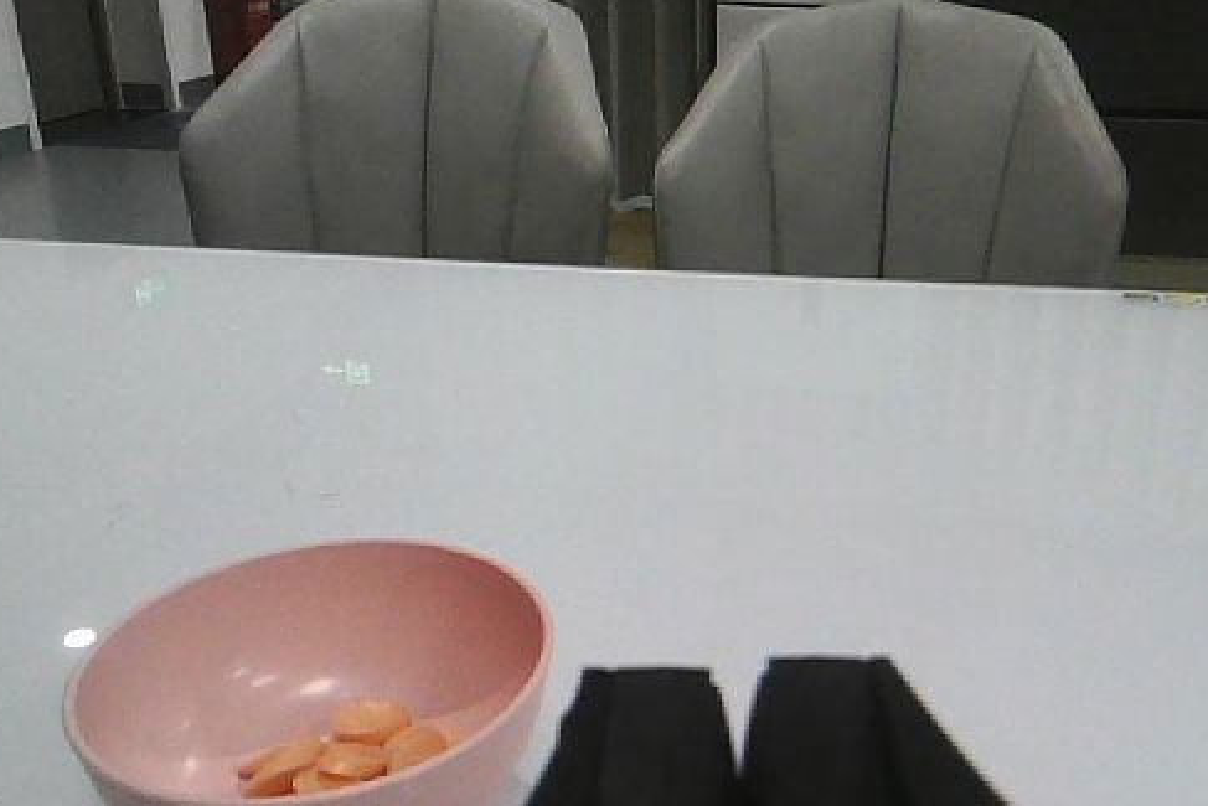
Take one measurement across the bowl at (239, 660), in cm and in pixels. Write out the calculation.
Real span: about 12.5 cm
Edge pixels: (65, 715), (534, 715)
Apparent span = 534 - 65 = 469 px
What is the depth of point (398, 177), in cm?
141.7
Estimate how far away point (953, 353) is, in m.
0.78
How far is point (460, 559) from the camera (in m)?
0.42
